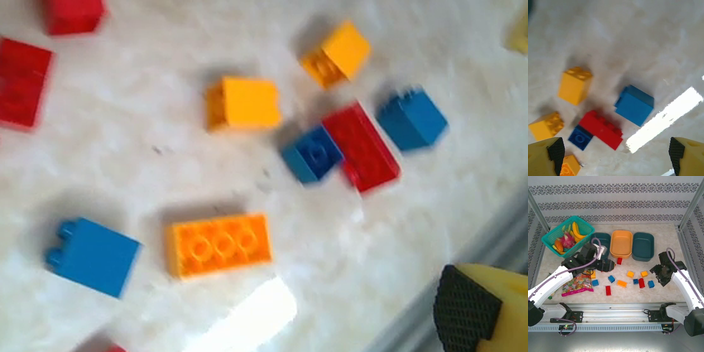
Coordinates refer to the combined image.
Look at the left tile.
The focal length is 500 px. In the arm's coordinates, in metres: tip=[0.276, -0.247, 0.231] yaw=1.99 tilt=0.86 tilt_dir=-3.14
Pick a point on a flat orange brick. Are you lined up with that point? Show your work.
Flat orange brick: pixel (219, 244)
Where the gripper would land if lowered vertically: (50, 271)
Error right in the picture: about 0.100 m
Error up in the picture: about 0.017 m
Picture right, in the arm's axes = (cos(yaw), sin(yaw)) = (cos(1.99), sin(1.99)) = (-0.407, 0.913)
Picture up, in the arm's axes = (-sin(yaw), cos(yaw)) = (-0.913, -0.407)
Move = error right * picture right + error up * picture up = 0.100 * (-0.407, 0.913) + 0.017 * (-0.913, -0.407) = (-0.056, 0.084) m
Target = tip + move = (0.276, -0.247) + (-0.056, 0.084) = (0.220, -0.163) m
Distance to move = sqrt((-0.056)^2 + 0.084^2) = 0.101 m
Lined up (within 0.02 m)? 0.101 >= 0.02, so no
